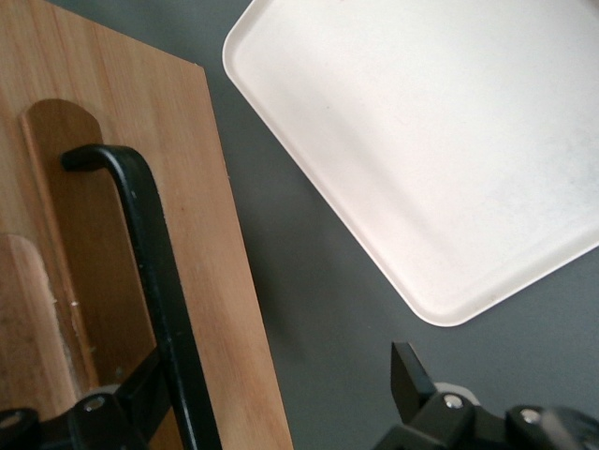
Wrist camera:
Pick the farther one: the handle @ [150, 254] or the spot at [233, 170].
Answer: the spot at [233, 170]
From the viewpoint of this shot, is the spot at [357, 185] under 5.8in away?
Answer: no
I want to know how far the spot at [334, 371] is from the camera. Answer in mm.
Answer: 417mm
